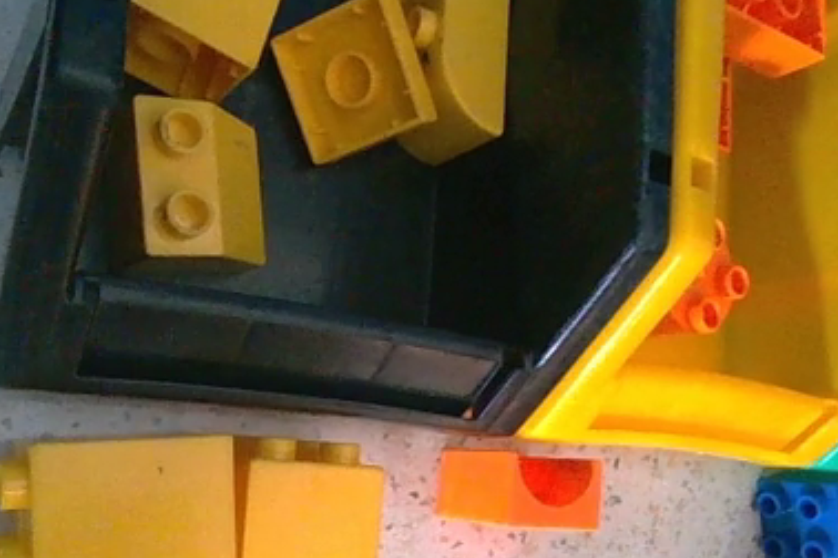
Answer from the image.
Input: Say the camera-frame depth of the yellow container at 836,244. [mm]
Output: 269 mm.
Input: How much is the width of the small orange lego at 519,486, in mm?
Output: 18 mm.
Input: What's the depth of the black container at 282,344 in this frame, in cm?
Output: 17.3 cm.
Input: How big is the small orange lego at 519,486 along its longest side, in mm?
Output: 45 mm.
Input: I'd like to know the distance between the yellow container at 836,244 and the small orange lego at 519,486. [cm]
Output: 13.6 cm.
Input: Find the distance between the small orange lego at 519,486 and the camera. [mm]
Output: 216 mm.
